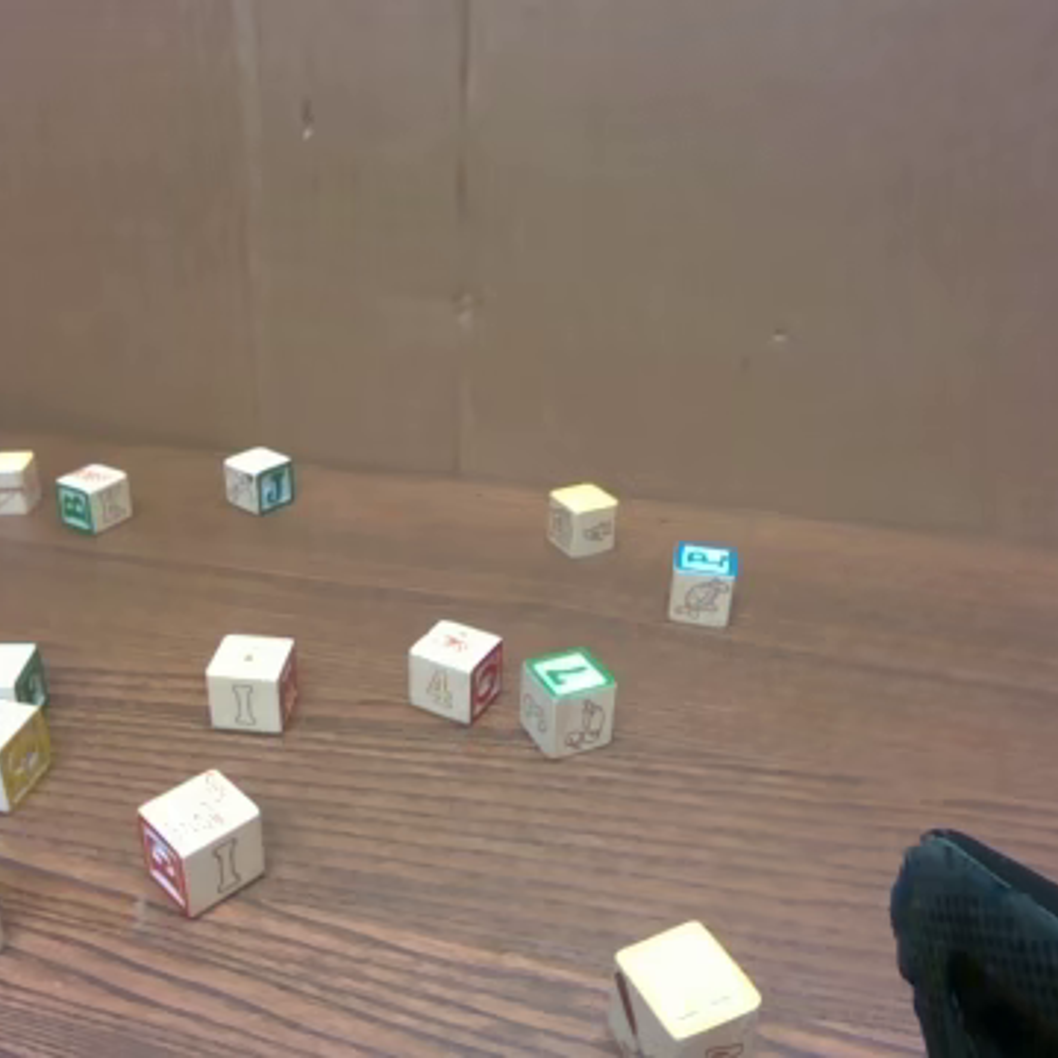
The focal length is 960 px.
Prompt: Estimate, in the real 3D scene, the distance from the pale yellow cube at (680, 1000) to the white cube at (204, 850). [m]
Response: 0.152 m

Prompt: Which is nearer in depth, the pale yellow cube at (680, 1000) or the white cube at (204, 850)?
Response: the pale yellow cube

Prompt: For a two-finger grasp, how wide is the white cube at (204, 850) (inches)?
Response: 1.6 in

